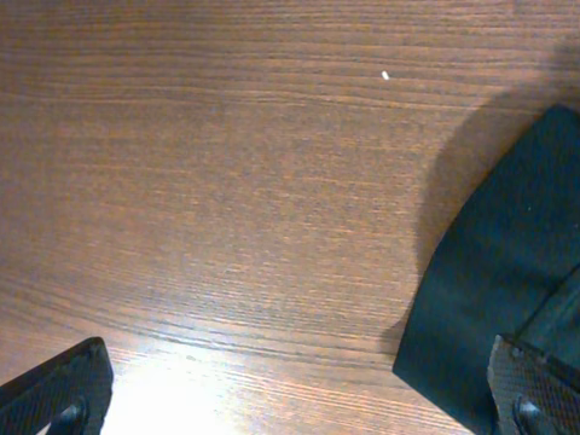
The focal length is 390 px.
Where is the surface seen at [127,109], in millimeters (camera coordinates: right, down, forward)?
(-112, -74, 273)

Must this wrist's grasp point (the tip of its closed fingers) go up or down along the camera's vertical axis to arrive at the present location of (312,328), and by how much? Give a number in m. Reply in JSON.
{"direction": "down", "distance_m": 0.037}

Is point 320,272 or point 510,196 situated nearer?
point 510,196

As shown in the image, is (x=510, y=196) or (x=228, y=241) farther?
(x=228, y=241)

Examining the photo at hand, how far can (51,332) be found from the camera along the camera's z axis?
0.303 meters

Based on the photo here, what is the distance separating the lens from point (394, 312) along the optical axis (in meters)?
0.236

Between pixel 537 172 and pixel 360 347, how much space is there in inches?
5.57

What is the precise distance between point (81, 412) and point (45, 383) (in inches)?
0.63

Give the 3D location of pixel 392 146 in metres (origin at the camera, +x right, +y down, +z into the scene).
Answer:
(0.060, -0.042, 0.230)

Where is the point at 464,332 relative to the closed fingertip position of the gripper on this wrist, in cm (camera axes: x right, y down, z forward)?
(9.3, 2.9, 11.5)

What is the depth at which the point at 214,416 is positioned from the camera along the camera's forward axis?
272 millimetres

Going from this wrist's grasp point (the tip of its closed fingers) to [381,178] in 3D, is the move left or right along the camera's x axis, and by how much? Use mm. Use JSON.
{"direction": "right", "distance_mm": 52}

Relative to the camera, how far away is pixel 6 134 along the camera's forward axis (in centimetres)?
30.1

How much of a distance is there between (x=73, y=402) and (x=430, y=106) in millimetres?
215

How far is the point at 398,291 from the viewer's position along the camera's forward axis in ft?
0.771

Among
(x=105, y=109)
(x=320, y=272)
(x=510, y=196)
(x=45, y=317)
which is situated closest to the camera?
(x=510, y=196)

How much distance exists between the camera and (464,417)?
21.5 centimetres

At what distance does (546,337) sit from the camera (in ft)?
0.645

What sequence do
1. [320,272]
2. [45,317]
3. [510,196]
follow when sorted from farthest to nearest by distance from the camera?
[45,317] → [320,272] → [510,196]

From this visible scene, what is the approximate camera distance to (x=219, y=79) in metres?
0.254

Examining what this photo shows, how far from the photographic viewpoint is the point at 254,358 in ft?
0.857

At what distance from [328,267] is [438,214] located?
73mm

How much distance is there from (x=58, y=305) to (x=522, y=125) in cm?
33.6

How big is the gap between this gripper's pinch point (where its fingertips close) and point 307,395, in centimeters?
17.9

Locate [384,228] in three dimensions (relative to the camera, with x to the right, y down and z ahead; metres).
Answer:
(0.057, 0.007, 0.234)

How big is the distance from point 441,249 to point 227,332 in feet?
0.485

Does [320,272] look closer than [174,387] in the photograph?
Yes
